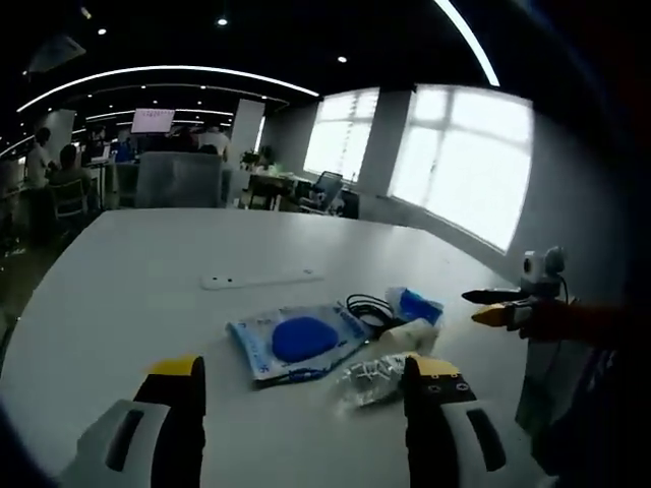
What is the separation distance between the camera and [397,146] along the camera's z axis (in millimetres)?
2434

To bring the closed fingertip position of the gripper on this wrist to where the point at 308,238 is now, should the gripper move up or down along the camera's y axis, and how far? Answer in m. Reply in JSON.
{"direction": "up", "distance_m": 0.115}

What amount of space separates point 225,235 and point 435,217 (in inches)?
87.42

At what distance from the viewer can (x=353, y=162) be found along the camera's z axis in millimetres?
3217

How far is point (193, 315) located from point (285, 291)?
0.624 ft

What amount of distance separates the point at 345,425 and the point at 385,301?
302mm

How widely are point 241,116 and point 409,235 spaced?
527.6 centimetres

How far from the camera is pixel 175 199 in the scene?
0.88 m

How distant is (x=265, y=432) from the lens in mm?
181

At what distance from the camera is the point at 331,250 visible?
0.66 m

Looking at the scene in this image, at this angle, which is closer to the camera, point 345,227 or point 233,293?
point 233,293

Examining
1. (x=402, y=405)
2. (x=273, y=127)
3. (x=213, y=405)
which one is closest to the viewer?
(x=213, y=405)

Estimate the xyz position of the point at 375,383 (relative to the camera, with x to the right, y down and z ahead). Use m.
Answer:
(0.078, 0.163, 0.238)

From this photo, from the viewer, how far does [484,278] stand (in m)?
0.78

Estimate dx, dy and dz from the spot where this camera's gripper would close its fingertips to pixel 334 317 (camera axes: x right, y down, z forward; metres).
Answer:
(0.035, 0.057, 0.254)

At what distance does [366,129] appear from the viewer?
2898mm

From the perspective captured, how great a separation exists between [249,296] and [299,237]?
350 millimetres

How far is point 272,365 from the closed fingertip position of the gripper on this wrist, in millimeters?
170

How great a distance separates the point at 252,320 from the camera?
323 mm

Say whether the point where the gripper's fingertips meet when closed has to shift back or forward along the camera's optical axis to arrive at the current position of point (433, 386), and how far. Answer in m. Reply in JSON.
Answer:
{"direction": "back", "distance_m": 0.055}

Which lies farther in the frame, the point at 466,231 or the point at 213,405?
the point at 466,231

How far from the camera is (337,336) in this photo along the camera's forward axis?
336 mm

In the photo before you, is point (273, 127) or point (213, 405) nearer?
point (213, 405)

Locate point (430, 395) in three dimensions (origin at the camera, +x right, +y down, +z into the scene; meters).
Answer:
(0.046, 0.055, 0.064)

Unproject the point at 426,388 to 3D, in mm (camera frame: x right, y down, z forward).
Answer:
(46, 54, 69)

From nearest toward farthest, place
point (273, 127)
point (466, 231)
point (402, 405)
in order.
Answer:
point (402, 405) → point (466, 231) → point (273, 127)

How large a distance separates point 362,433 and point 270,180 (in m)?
3.13
